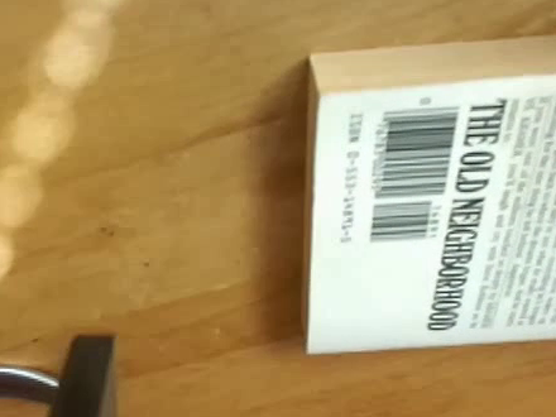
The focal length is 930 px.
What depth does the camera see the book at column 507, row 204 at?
The estimated depth of the book at column 507, row 204 from the camera is 10.6 inches.
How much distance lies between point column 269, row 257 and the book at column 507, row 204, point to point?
A string stretched from point column 269, row 257 to the book at column 507, row 204 would measure 3.0 inches.
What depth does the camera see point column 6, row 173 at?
As far as I can tell, point column 6, row 173 is 10.4 inches from the camera.
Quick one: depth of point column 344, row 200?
The estimated depth of point column 344, row 200 from the camera is 10.3 inches.
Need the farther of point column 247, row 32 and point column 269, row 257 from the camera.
Seen from the camera, of point column 247, row 32 and point column 269, row 257 the further one is point column 269, row 257.
